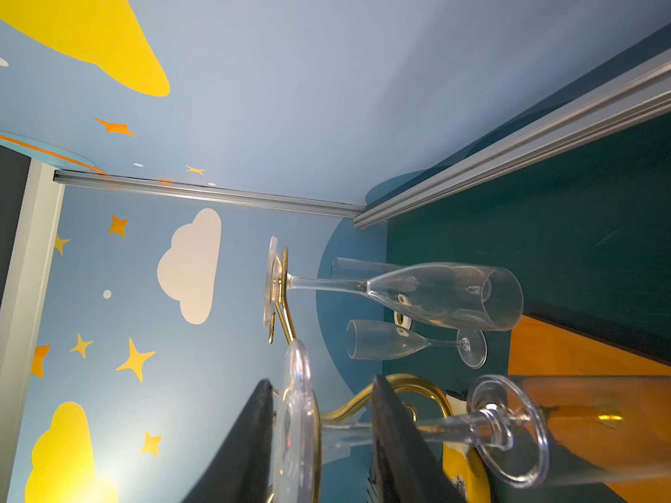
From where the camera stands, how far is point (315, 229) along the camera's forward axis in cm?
87.7

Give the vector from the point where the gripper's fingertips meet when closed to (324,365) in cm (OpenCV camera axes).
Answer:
(-3.0, 27.2, 77.3)

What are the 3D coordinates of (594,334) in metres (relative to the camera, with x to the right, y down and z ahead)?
(0.269, 0.080, 0.323)

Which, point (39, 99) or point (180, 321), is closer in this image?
point (39, 99)

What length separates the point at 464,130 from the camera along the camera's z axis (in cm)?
42.2

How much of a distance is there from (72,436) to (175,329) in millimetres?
348

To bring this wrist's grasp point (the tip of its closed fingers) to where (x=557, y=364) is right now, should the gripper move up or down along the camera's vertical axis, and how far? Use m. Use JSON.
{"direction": "down", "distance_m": 0.069}

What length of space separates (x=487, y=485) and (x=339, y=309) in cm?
50.5

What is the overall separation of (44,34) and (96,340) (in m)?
0.740

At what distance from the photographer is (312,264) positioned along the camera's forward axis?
0.871 m

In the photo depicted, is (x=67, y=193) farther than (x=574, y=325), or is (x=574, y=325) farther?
(x=67, y=193)

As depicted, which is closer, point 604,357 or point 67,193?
point 604,357

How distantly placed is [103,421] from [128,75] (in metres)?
0.838

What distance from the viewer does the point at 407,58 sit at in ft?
0.922

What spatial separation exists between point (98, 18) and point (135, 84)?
0.099m

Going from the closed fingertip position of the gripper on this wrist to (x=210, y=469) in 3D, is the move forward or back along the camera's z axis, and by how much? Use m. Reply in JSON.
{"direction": "back", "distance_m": 0.036}

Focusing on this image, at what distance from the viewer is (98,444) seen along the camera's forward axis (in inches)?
28.72

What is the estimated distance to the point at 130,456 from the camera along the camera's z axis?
0.746 metres

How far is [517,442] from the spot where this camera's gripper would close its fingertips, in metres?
0.113

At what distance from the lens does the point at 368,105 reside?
366 millimetres

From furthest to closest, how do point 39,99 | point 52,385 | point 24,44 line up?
point 52,385, point 39,99, point 24,44

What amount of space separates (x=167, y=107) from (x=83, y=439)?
85.5cm

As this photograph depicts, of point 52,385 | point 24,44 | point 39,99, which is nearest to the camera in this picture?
point 24,44

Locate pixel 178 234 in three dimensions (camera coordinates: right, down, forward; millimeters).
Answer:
(-460, -47, 787)

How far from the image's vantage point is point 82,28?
240mm

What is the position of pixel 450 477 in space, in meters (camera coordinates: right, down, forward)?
(0.182, 0.337, 0.490)

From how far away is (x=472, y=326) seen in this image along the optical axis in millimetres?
255
